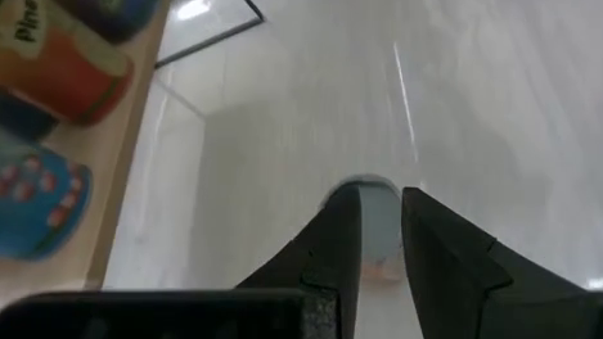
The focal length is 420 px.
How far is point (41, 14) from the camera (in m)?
0.25
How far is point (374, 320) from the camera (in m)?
0.29
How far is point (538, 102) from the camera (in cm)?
32.2
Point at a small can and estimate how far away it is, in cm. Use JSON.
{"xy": [3, 34], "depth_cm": 23.5}
